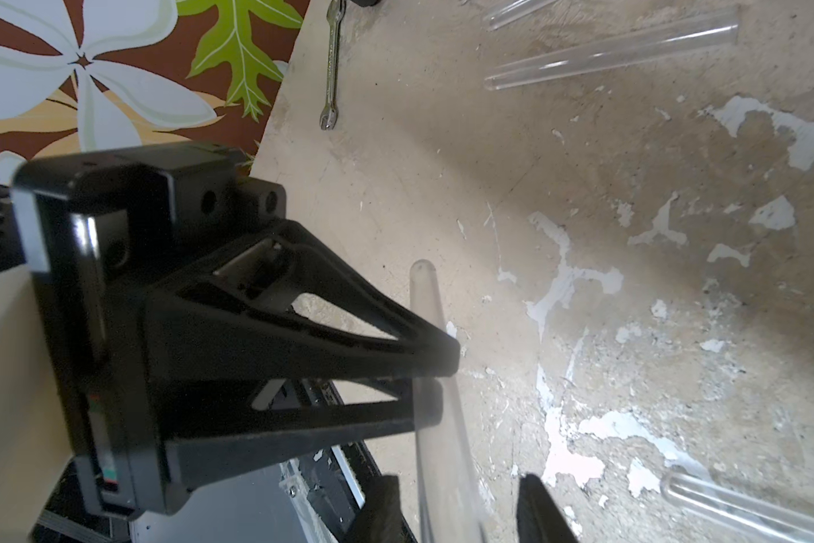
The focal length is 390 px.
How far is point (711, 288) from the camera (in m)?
0.179
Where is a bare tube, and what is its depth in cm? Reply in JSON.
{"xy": [704, 31], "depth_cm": 19.3}
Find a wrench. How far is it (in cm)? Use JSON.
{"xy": [337, 10], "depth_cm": 44.1}
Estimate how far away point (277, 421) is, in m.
0.113
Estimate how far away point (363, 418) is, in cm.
11.8
